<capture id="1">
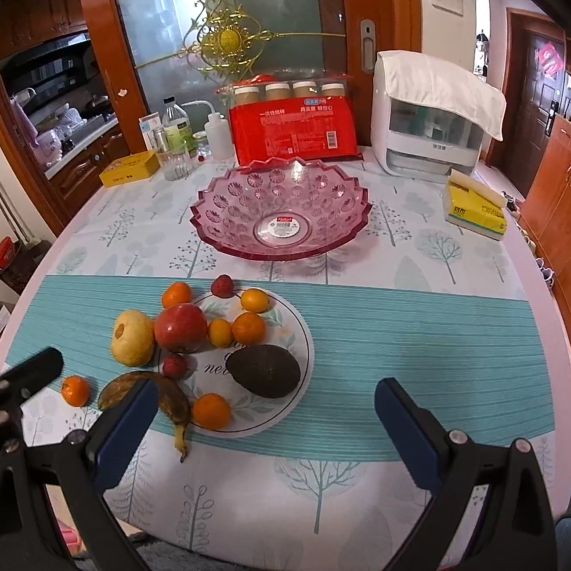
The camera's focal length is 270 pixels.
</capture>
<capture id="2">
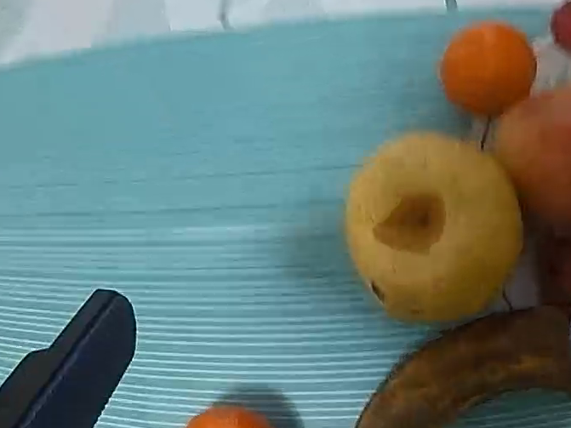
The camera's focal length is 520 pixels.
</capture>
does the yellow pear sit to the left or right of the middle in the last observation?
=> Right
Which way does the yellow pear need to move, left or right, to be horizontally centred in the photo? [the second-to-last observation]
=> Right
